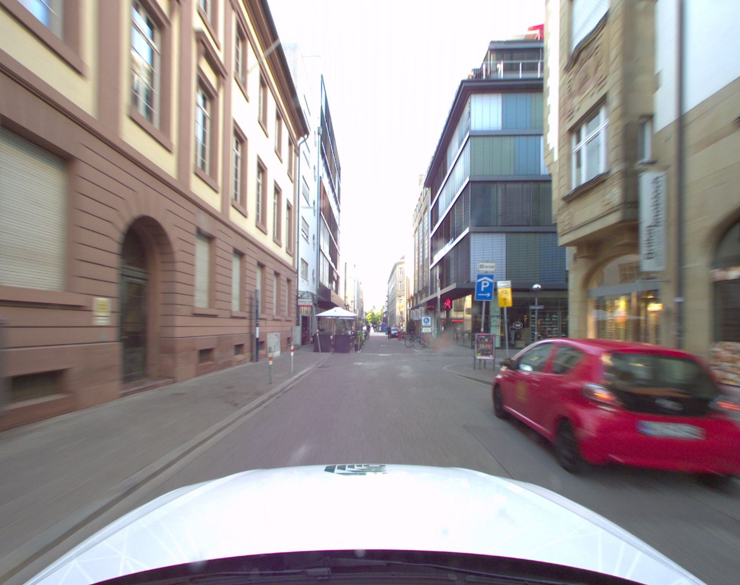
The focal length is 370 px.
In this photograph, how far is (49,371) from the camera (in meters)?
5.19

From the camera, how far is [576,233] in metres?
11.2

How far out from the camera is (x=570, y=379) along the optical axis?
4262mm

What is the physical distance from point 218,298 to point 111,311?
4820 millimetres

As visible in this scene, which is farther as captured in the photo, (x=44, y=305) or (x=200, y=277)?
(x=200, y=277)

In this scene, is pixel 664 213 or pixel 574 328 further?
pixel 574 328

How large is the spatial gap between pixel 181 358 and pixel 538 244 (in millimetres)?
22408

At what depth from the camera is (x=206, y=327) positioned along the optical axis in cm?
1052

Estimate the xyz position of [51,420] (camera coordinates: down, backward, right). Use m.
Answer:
(1.81, -4.97, -4.57)

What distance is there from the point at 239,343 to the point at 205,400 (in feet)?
20.2

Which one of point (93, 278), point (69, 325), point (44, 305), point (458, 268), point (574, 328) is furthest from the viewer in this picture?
point (458, 268)

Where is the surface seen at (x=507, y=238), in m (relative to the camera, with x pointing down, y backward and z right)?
(-3.31, -24.69, 8.66)

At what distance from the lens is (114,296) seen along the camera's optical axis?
264 inches

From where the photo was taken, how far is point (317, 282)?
32.1 m

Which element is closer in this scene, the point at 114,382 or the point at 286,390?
the point at 114,382

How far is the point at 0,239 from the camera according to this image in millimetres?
4763

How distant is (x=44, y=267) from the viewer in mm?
5474

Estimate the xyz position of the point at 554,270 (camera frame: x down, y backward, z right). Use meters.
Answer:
(-1.28, -24.53, 11.58)

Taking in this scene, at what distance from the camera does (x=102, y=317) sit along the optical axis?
250 inches

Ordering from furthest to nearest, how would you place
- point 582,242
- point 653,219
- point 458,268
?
1. point 458,268
2. point 582,242
3. point 653,219

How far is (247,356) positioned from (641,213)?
12.5 meters

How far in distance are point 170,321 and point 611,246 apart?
1164 cm

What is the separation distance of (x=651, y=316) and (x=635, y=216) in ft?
9.18
